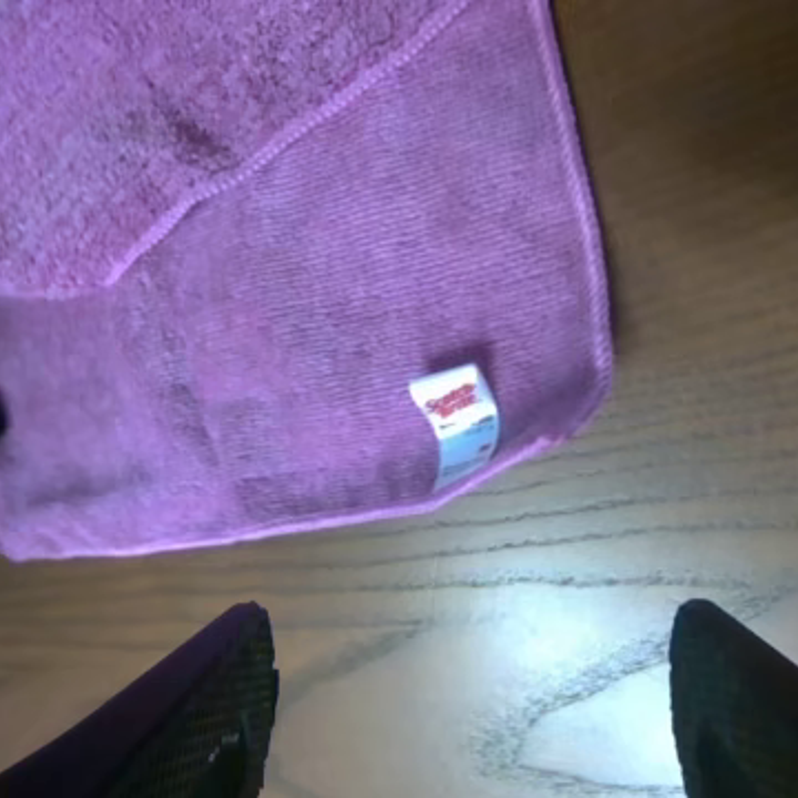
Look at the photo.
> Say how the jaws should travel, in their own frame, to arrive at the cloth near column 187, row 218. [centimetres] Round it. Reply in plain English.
The hand-frame displacement from the fingertips to the cloth near column 187, row 218 is 9 cm left, 3 cm up and 17 cm forward.
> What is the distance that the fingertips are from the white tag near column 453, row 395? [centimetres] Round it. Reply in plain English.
The white tag near column 453, row 395 sits 12 cm from the gripper's fingertips.
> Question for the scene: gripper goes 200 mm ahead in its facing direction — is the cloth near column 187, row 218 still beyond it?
no
